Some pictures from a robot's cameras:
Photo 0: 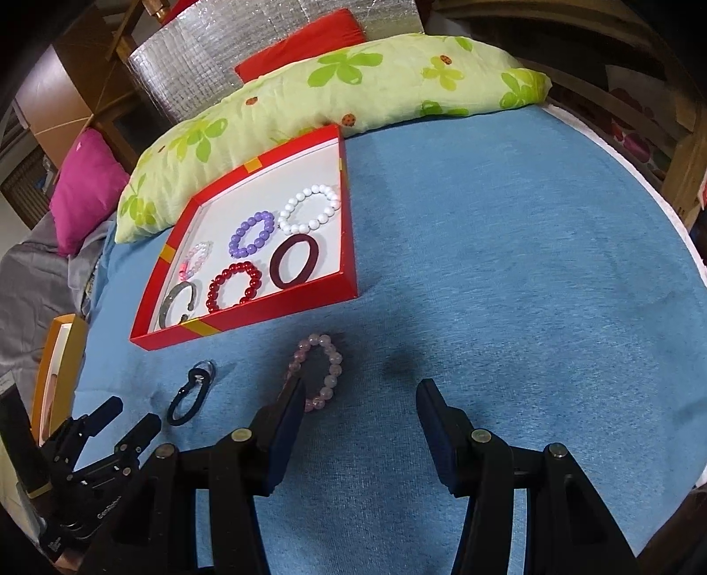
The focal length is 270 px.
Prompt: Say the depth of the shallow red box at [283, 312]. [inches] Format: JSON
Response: {"value_in": 7.7}

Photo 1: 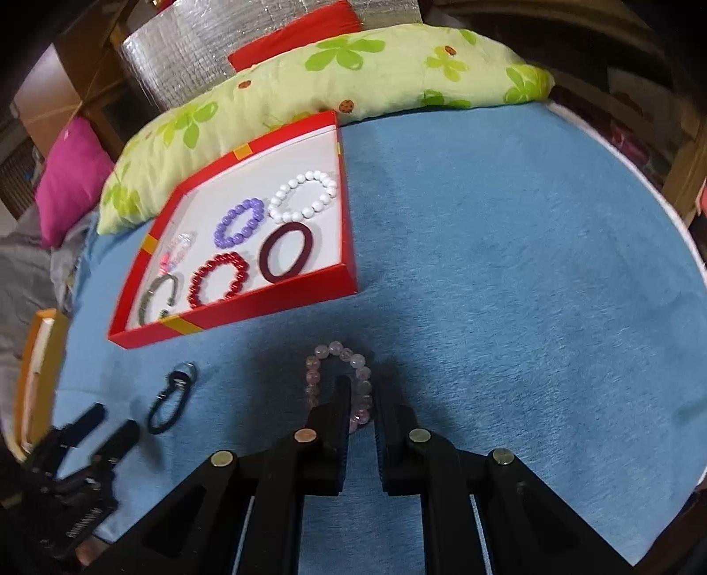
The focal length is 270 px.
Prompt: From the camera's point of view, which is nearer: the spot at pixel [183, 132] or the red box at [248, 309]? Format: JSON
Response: {"value": "red box at [248, 309]"}

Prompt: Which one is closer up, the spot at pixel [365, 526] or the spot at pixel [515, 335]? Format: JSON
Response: {"value": "spot at pixel [365, 526]"}

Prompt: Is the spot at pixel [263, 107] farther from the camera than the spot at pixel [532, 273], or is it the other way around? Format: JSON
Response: {"value": "spot at pixel [263, 107]"}

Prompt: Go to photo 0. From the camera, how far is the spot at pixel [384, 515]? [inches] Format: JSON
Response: {"value_in": 4.6}

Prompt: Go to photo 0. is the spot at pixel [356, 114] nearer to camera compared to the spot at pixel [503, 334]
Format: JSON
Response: {"value": false}

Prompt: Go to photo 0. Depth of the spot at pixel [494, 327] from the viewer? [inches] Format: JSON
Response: {"value_in": 5.8}

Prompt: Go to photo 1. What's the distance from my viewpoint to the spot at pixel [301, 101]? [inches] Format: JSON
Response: {"value_in": 10.0}

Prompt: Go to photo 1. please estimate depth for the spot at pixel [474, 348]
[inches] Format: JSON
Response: {"value_in": 5.2}

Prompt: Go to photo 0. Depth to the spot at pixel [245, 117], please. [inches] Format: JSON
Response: {"value_in": 11.1}

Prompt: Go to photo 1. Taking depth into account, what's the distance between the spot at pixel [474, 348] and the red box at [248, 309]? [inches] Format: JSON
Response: {"value_in": 5.5}

